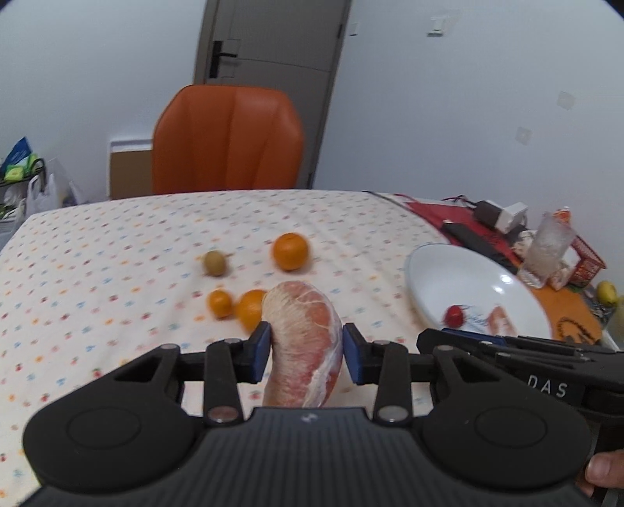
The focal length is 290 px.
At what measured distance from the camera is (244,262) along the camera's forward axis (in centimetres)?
32.8

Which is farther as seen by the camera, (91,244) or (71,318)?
(91,244)

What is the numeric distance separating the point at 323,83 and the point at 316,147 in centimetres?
47.5

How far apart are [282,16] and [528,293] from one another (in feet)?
6.153

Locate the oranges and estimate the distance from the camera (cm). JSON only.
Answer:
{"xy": [289, 251], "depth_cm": 31.1}

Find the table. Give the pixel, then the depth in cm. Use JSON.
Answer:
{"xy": [98, 273], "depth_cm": 26.0}

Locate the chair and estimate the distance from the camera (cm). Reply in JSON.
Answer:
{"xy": [229, 141], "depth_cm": 88.7}

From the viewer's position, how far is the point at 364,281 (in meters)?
0.338

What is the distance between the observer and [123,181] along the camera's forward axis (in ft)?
4.690

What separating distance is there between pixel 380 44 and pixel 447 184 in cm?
89.8

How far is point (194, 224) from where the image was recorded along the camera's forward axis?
374 mm

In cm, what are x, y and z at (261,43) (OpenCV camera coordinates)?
(-28.6, -130.7, 136.9)

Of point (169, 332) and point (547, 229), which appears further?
point (547, 229)

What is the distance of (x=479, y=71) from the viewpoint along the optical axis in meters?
0.756

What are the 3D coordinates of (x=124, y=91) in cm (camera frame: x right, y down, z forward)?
(-107.6, -99.0, 122.9)

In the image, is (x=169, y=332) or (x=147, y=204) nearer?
(x=169, y=332)

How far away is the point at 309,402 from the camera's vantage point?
112mm

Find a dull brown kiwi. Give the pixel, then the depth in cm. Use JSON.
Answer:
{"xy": [214, 263], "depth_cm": 29.0}

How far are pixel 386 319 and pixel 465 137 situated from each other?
951 millimetres

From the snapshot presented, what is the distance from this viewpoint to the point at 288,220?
1.392 ft

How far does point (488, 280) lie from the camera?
353 mm

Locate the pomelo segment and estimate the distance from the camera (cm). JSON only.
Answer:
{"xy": [304, 343], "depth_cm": 13.0}
